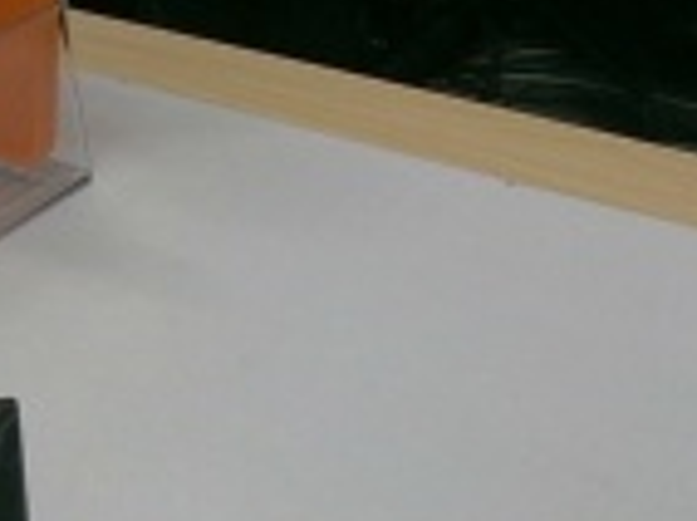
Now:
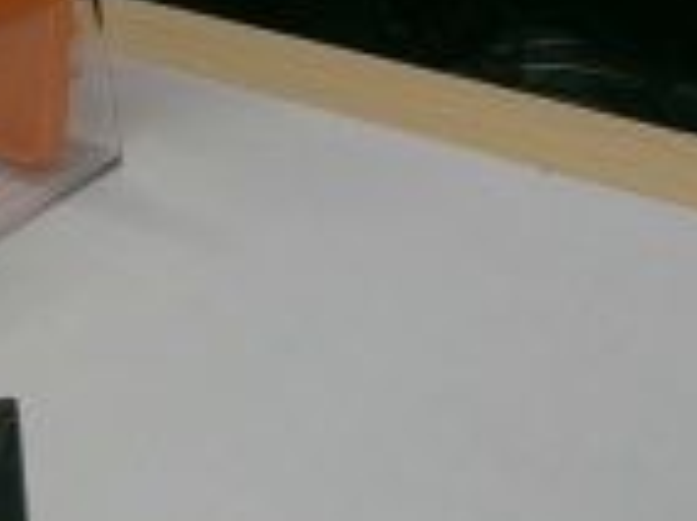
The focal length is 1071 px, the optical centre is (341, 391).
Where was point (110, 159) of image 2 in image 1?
[81, 176]
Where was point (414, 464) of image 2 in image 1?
[386, 474]
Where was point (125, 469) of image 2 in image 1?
[99, 483]
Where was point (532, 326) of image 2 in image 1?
[503, 336]
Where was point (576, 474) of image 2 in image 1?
[547, 481]
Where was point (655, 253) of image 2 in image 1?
[624, 262]
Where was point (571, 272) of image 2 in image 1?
[542, 282]
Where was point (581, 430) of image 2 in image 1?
[551, 438]
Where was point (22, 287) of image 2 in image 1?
out of view
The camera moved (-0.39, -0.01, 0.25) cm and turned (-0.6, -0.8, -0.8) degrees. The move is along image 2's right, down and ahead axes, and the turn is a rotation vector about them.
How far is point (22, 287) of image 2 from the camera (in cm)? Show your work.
Same point in image 1: out of view, so can't triangulate
Depth by eye: about 36.1 cm
